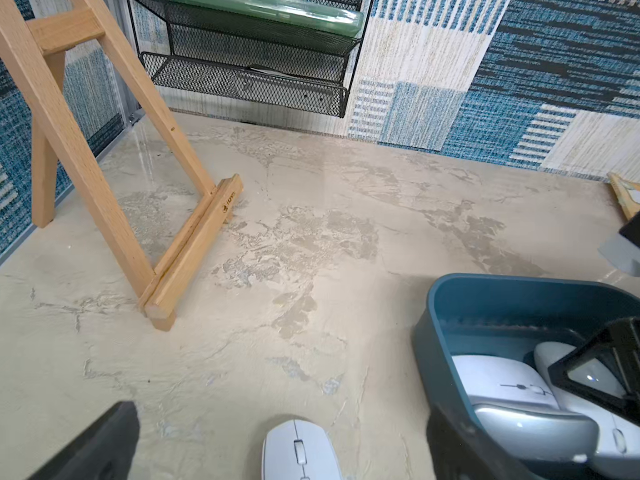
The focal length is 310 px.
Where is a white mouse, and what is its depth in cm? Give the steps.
Location: (302, 479)
Endpoints: (262, 471), (340, 471)
Size in the image = 340 - 262 = 78 px
Actual size ≈ 5.4 cm
Distance from the camera = focal length × actual size / size in the image = 310 × 5.4 / 78 = 21.5 cm
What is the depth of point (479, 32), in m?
0.489
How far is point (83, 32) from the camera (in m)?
0.230
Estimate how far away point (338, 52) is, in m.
0.513
